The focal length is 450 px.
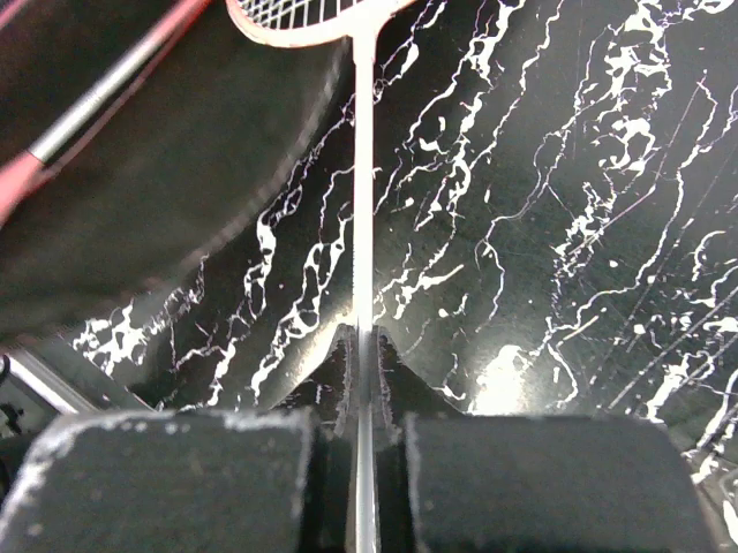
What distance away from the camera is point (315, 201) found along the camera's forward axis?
370mm

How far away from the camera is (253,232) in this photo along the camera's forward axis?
37.8cm

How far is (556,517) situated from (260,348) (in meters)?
0.35

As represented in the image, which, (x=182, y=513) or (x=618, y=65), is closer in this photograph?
(x=182, y=513)

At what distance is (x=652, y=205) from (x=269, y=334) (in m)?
0.30

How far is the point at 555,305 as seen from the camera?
0.33 meters

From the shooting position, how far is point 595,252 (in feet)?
1.06

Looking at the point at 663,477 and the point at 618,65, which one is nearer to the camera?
the point at 663,477

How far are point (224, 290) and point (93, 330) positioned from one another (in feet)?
0.43

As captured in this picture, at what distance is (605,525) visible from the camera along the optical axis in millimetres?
29

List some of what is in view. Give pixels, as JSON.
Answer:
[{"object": "red-and-silver bar", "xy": [104, 81]}]

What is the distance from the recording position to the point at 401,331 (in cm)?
34.5

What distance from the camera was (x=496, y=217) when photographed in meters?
0.34

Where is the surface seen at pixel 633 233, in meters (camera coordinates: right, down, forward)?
(0.186, -0.034, 0.320)

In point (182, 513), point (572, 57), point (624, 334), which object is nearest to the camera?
point (182, 513)

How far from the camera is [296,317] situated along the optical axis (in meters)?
0.36

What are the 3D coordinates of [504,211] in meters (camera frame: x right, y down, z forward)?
(0.099, -0.053, 0.340)
